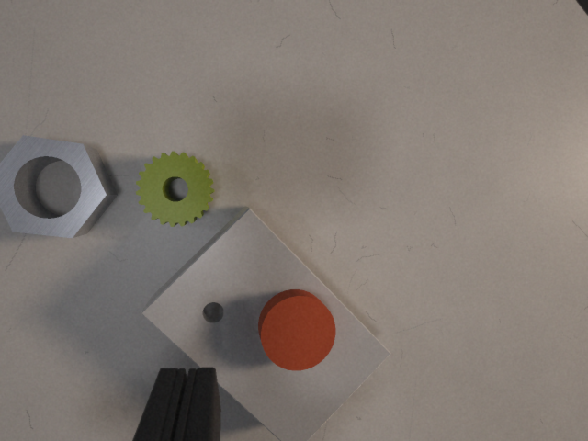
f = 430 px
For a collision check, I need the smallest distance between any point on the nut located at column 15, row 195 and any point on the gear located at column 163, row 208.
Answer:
roughly 0.5 in
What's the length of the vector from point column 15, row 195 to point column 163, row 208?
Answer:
roughly 2.2 in
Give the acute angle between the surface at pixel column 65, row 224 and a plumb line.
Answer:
roughly 90°
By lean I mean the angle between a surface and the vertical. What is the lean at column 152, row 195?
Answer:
roughly 90°
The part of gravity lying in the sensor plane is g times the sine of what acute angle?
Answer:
roughly 11°
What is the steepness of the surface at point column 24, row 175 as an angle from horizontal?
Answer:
roughly 90°
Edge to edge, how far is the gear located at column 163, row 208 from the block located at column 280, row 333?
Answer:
roughly 0.4 in
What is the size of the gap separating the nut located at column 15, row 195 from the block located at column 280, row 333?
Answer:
roughly 1.6 in
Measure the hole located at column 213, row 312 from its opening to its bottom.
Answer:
roughly 0.3 in
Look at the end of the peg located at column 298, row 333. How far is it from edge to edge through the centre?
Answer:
roughly 1.2 in
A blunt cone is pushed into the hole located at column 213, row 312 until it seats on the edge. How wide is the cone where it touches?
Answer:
roughly 0.3 in
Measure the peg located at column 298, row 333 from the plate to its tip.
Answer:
roughly 0.5 in
